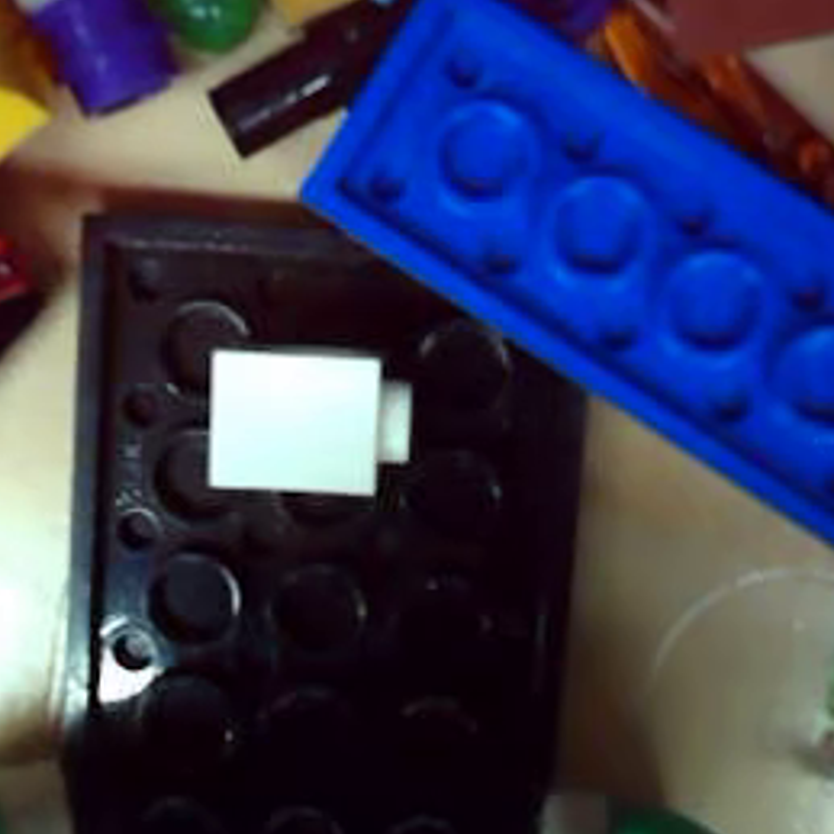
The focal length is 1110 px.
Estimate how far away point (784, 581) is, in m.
0.099
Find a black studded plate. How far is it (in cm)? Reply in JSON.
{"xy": [317, 603], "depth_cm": 9.3}
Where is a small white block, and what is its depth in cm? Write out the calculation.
Position in the image: (297, 420)
Opposite edges: (211, 418), (408, 426)
Apparent size = √((408 - 211)² + (426 - 418)²) = 197 px
Actual size ≈ 1.5 cm
Depth = focal length × actual size / apparent size = 1110 × 1.5 / 197 = 8.5 cm
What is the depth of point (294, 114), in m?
0.087
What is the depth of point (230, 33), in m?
0.087
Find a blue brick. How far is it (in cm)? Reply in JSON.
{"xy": [719, 301], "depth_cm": 8.5}
